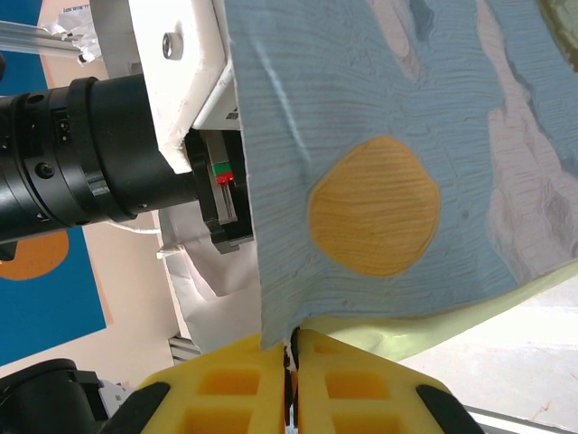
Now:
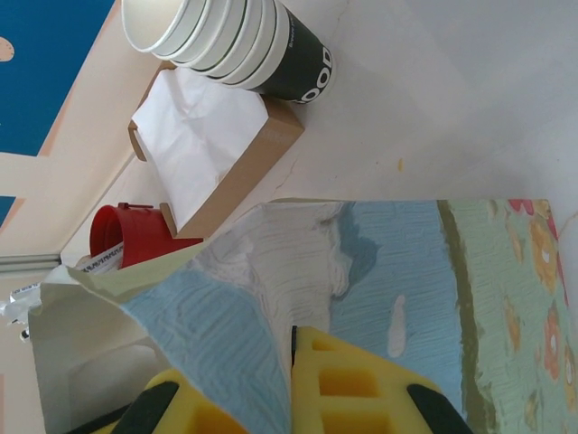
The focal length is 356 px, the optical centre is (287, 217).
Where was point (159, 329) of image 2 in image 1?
moved
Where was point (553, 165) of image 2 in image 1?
out of view
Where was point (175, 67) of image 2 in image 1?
out of view
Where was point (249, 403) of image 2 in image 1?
on the gripper
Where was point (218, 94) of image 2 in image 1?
out of view
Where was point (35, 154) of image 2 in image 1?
out of view
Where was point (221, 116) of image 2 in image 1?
out of view
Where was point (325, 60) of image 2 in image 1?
out of view
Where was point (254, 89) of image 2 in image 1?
out of view
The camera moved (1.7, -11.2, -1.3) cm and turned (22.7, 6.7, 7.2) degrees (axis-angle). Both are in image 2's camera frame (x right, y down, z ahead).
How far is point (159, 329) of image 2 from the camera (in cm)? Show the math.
Same point in image 1: it moved, so can't triangulate
Estimated depth ~ 6.2 cm
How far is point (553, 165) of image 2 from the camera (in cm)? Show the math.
Same point in image 1: out of view, so can't triangulate
Estimated depth ~ 25.1 cm
